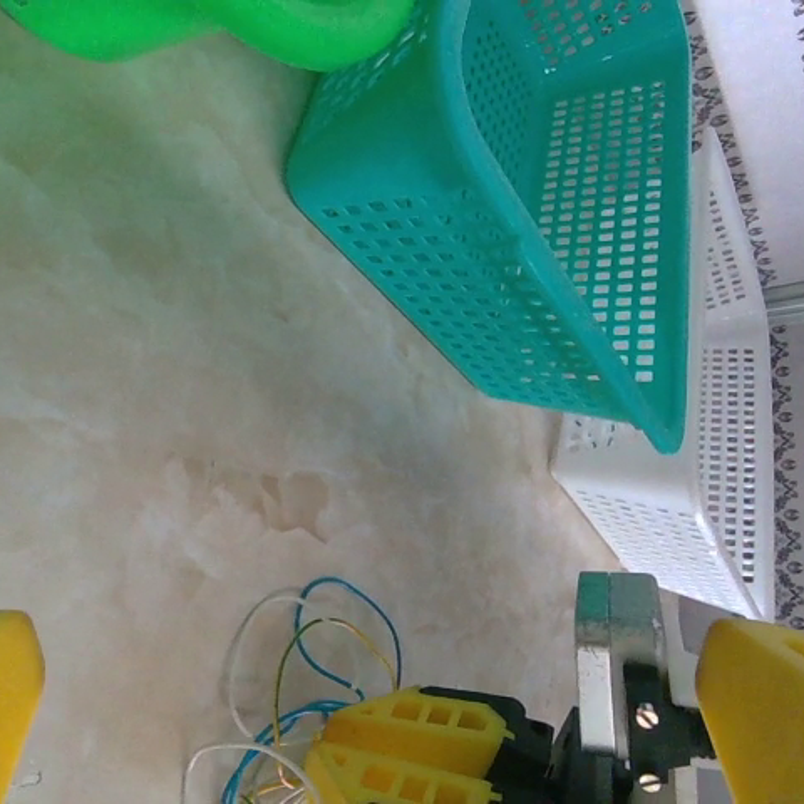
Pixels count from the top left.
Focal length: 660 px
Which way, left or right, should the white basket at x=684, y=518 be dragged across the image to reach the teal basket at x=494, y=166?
left
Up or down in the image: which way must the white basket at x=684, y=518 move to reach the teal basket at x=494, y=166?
up
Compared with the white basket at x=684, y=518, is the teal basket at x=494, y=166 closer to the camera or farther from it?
closer
